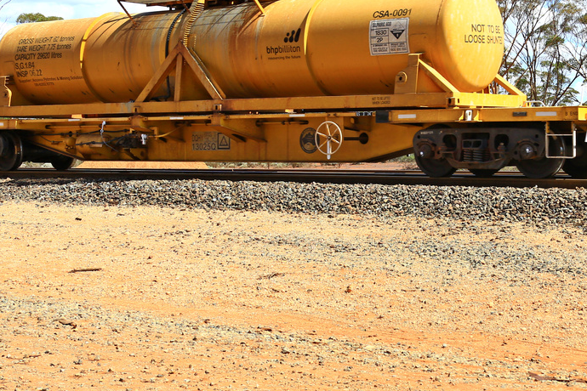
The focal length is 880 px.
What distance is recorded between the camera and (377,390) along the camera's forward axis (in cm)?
518

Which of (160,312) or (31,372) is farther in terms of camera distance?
(160,312)

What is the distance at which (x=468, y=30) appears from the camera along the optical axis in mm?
14514

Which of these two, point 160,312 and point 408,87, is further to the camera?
point 408,87

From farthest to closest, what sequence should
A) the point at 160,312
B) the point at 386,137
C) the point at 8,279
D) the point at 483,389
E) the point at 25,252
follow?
1. the point at 386,137
2. the point at 25,252
3. the point at 8,279
4. the point at 160,312
5. the point at 483,389

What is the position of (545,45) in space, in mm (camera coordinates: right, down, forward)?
(12610, -7506, 42580)

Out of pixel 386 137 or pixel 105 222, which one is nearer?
pixel 105 222

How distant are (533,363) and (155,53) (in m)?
14.1

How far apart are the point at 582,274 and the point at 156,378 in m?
4.54

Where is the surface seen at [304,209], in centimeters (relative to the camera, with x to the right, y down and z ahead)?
(18, 21, 1328)

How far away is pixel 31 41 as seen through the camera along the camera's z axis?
20.9 meters

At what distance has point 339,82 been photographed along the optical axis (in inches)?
627

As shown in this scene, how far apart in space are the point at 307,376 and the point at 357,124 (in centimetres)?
1084

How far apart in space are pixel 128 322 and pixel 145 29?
1269 centimetres

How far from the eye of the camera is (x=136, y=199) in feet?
50.2

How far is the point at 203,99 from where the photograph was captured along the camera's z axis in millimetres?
17902

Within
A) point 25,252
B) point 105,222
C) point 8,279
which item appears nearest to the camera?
point 8,279

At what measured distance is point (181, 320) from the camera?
725 centimetres

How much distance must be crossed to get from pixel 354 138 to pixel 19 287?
8.39 metres

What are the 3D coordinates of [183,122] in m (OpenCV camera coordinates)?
(-2.27, -1.52, 18.57)

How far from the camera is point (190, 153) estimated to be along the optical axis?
1888 centimetres

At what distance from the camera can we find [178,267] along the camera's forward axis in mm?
9572

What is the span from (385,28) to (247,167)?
52.9 feet
